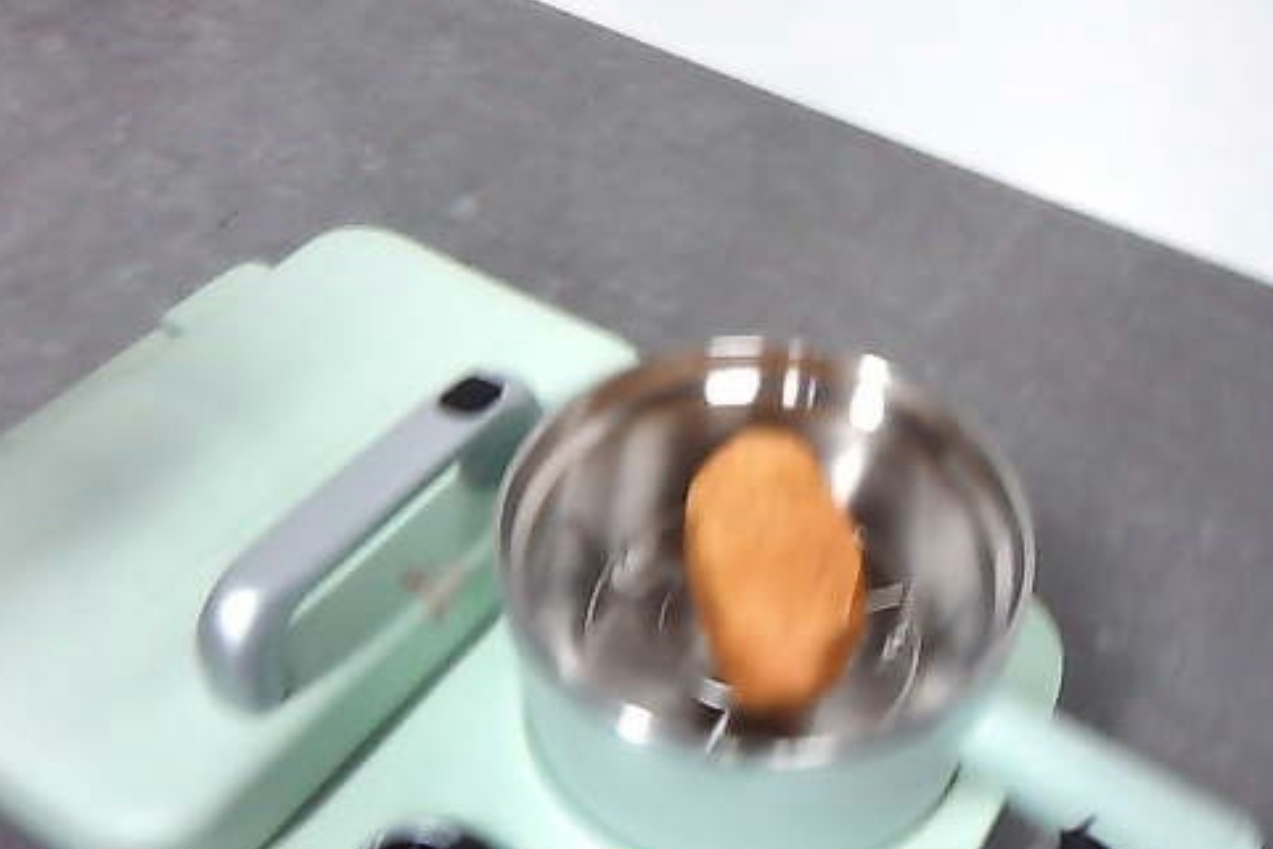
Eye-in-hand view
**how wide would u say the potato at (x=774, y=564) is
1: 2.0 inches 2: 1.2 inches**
1

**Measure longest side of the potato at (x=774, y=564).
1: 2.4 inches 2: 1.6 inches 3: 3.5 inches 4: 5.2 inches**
3

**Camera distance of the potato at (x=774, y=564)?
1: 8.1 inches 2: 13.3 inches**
2

